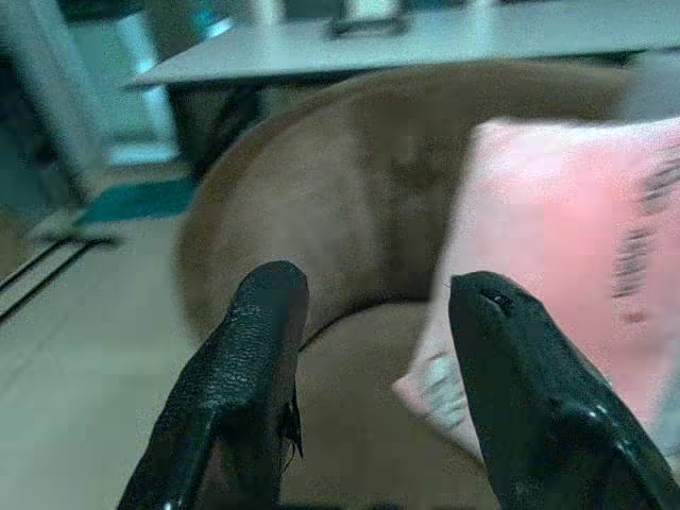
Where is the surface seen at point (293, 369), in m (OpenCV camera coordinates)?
(-0.010, 0.021, 0.079)

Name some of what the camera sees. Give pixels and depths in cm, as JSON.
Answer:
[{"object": "pink pillow", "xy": [563, 256], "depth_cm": 40.7}]

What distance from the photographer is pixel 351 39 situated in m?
0.96

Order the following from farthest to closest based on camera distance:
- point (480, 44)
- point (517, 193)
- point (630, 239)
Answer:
1. point (480, 44)
2. point (517, 193)
3. point (630, 239)

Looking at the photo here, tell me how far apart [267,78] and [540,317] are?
2.746 ft

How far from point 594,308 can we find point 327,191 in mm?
401

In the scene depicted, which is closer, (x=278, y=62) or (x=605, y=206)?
(x=605, y=206)

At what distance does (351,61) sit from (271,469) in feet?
2.78

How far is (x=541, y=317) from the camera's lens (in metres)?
0.07

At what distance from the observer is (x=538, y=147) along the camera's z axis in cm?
45.9

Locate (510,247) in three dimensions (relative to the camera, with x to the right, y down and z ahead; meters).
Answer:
(0.170, -0.009, 0.446)

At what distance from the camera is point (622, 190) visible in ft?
1.26

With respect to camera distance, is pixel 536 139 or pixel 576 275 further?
pixel 536 139

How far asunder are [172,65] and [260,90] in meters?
0.21

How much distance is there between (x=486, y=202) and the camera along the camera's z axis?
47.9 centimetres

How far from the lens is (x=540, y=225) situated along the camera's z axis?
42.4cm

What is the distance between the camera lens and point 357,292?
754mm

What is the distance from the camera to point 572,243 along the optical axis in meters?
0.40
